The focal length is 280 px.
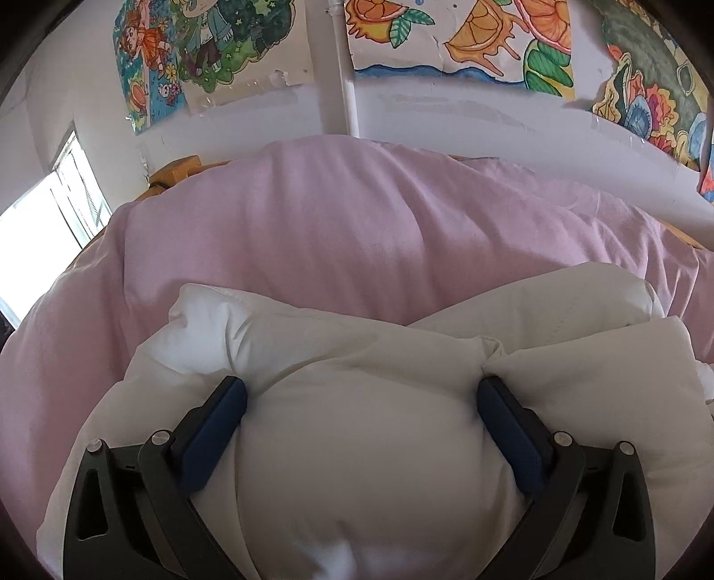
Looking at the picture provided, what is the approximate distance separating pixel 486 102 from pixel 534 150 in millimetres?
81

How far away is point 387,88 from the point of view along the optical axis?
0.248 m

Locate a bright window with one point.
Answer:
(54, 210)

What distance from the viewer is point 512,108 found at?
0.222 metres

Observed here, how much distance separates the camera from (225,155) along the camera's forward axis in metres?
0.334

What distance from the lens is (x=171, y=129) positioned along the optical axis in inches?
12.70

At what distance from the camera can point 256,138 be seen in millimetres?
315

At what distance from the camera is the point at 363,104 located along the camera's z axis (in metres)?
0.265

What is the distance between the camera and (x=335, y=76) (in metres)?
0.250

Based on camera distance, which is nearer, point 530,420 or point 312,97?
point 530,420

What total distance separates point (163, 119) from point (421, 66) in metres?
0.440

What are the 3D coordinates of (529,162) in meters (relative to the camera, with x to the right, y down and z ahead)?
(0.203, -0.162, 0.251)

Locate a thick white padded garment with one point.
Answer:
[357,446]

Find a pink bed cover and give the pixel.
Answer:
(335, 232)

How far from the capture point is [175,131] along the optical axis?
324 millimetres

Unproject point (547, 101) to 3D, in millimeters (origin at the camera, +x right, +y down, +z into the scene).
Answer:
(222, -232, 201)

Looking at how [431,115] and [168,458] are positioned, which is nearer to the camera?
[168,458]

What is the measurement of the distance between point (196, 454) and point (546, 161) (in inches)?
15.39

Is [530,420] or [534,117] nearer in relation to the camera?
[530,420]

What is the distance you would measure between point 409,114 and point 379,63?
7.7cm
